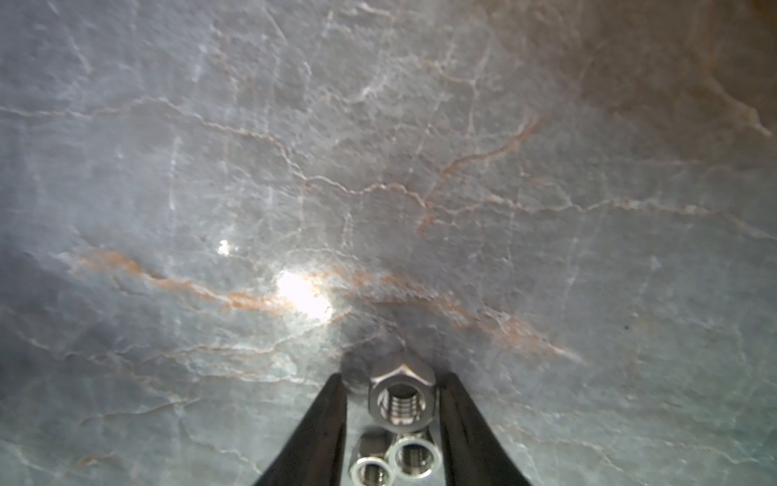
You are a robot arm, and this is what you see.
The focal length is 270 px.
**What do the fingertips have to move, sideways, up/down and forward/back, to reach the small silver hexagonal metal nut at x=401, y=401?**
Right: 0.003 metres / down: 0.002 metres / back: 0.002 metres.

